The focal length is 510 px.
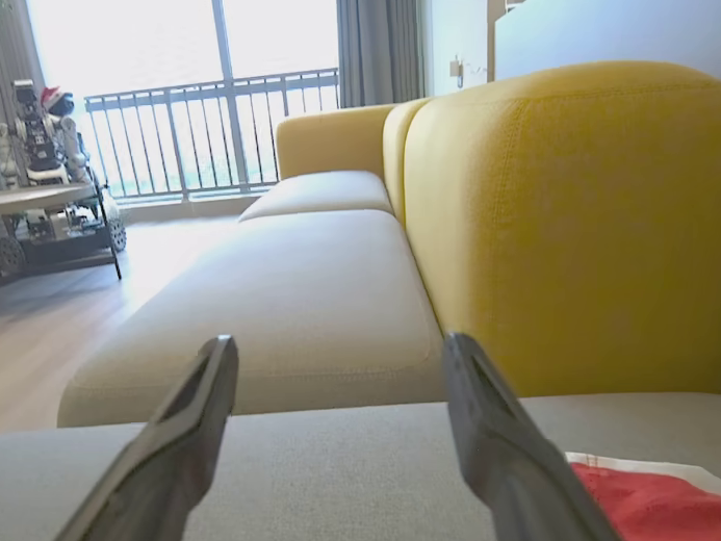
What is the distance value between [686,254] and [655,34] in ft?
1.261

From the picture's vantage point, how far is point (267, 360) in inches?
27.52

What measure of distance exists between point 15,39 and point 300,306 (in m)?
4.020

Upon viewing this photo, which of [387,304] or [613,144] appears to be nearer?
[613,144]

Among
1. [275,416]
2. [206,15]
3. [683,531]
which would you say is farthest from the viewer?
[206,15]

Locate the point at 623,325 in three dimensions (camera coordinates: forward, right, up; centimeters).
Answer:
(61.2, 30.6, -6.5)

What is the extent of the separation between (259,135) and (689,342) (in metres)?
3.774

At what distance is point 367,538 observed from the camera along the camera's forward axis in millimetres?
333

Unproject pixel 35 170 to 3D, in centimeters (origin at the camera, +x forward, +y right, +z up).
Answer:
(280.6, -181.3, 56.3)

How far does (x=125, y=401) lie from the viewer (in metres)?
0.672

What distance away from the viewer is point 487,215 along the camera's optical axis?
0.623 metres

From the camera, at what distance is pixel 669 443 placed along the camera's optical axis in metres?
0.428

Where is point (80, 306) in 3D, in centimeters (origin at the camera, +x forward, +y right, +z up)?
(212.3, -119.3, -15.3)

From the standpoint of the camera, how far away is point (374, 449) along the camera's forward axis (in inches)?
17.01

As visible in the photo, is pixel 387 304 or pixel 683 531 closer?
pixel 683 531

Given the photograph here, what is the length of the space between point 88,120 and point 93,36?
1.993ft

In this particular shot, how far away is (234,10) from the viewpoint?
12.454ft

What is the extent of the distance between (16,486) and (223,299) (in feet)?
1.722

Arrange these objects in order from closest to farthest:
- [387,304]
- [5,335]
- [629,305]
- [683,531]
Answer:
[683,531]
[629,305]
[387,304]
[5,335]

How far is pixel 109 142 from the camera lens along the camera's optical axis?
406.0 cm

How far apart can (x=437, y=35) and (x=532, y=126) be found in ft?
8.308

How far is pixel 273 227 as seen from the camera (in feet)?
5.007

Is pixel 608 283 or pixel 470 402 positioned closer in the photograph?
pixel 470 402
